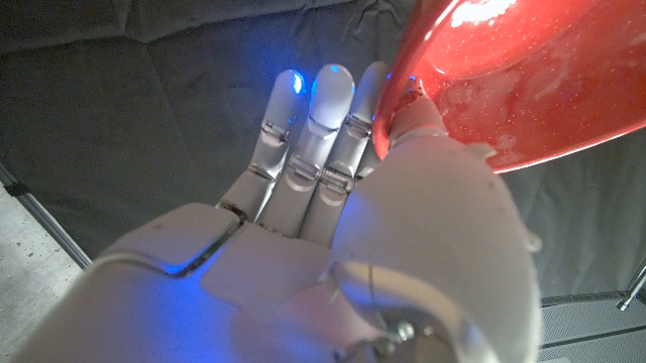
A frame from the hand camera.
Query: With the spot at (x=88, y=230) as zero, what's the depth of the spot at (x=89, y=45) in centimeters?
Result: -17.3
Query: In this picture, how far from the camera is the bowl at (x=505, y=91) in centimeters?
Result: 14.7
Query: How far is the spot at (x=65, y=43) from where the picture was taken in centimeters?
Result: 37.1
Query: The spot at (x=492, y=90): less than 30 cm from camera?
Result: yes
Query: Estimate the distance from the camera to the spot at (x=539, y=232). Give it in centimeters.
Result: 59.6
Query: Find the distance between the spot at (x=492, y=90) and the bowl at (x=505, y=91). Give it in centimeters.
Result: 0.8
